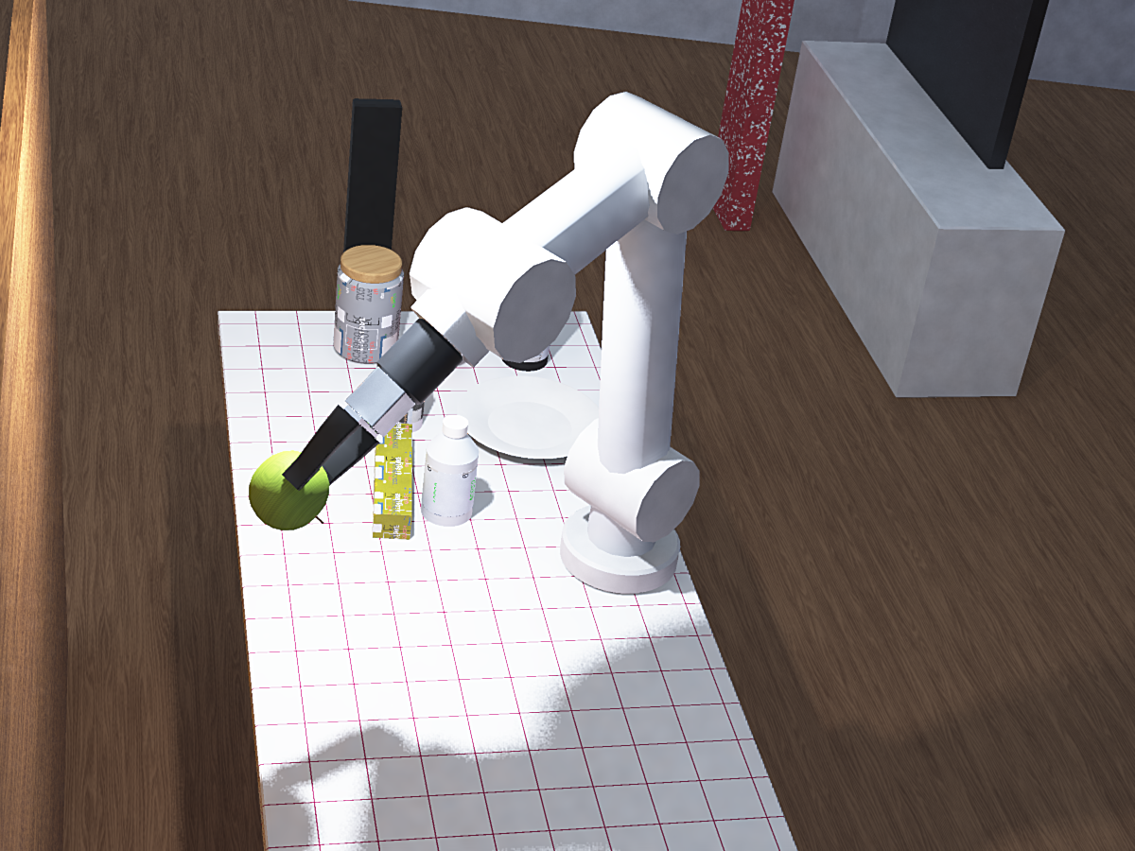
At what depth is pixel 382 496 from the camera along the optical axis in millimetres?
2274

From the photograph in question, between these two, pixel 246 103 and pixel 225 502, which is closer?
pixel 225 502

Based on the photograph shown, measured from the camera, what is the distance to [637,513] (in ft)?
7.075

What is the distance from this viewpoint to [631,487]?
215.9 centimetres

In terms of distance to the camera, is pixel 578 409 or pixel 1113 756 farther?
pixel 1113 756

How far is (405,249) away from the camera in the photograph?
4137mm

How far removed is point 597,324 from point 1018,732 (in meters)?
1.326

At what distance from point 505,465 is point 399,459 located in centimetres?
15.1

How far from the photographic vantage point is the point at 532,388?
2560mm

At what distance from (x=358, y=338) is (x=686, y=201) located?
2.461 ft

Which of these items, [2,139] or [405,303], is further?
[405,303]

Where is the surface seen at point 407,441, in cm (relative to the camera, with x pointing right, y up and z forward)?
(-20.0, -1.9, 237.7)

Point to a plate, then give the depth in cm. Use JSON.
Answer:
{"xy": [527, 415], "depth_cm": 251.8}

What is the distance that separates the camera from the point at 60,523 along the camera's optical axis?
8.715 ft

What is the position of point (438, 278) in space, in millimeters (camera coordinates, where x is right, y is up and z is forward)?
(-121, 138, 1791)

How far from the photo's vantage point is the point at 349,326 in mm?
2550

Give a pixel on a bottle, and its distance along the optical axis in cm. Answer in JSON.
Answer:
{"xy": [449, 475], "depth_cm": 226.0}

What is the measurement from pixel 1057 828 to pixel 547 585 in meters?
1.090

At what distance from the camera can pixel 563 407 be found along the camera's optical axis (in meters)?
2.540
